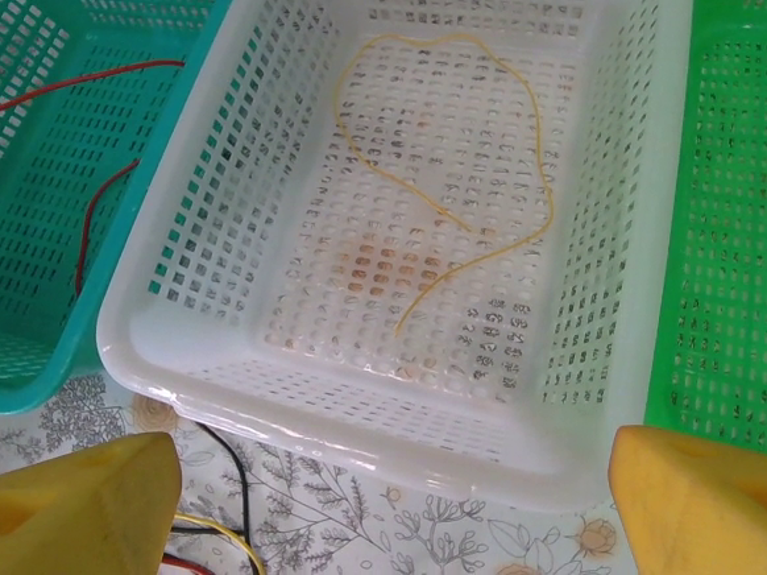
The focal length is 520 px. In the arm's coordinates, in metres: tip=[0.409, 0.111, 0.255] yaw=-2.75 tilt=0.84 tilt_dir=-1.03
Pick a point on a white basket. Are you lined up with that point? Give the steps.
White basket: at (272, 268)
Spot straight below the gripper: (446, 461)
Error right in the image ≈ -0.122 m
Error up in the image ≈ 0.132 m
Image right, in the arm's axes = (cos(yaw), sin(yaw)) = (cos(-2.75), sin(-2.75)) = (-0.924, -0.382)
Image up, in the arm's axes = (-sin(yaw), cos(yaw)) = (0.382, -0.924)
Move = error right * image right + error up * image up = -0.122 * (-0.924, -0.382) + 0.132 * (0.382, -0.924) = (0.163, -0.075) m
New position = tip + move = (0.409, 0.111) + (0.163, -0.075) = (0.572, 0.036) m
Length of the move = sqrt(0.163^2 + (-0.075)^2) = 0.179 m
Lined up (within 0.02 m)? 0.179 >= 0.02, so no
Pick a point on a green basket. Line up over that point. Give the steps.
Green basket: at (729, 376)
Spot straight below the gripper: (446, 461)
Error right in the image ≈ 0.162 m
Error up in the image ≈ 0.044 m
Image right, in the arm's axes = (cos(yaw), sin(yaw)) = (cos(-2.75), sin(-2.75)) = (-0.924, -0.382)
Image up, in the arm's axes = (-sin(yaw), cos(yaw)) = (0.382, -0.924)
Move = error right * image right + error up * image up = 0.162 * (-0.924, -0.382) + 0.044 * (0.382, -0.924) = (-0.133, -0.103) m
New position = tip + move = (0.409, 0.111) + (-0.133, -0.103) = (0.276, 0.008) m
Length of the move = sqrt((-0.133)^2 + (-0.103)^2) = 0.168 m
Lined up already (within 0.02 m)? 0.168 >= 0.02, so no
